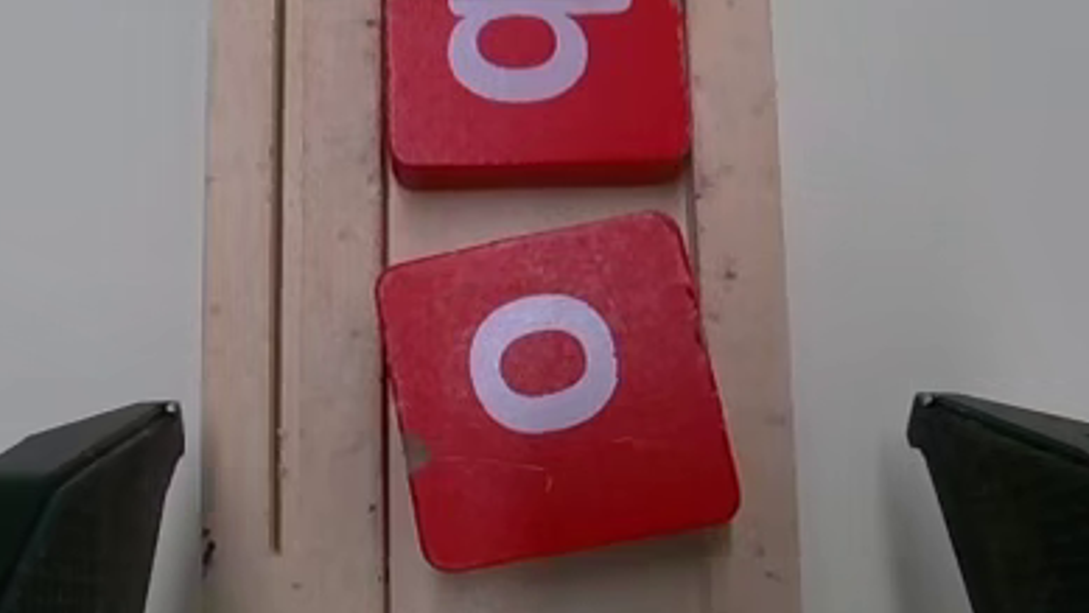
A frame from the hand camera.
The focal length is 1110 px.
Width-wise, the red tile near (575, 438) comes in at 2.9 cm.
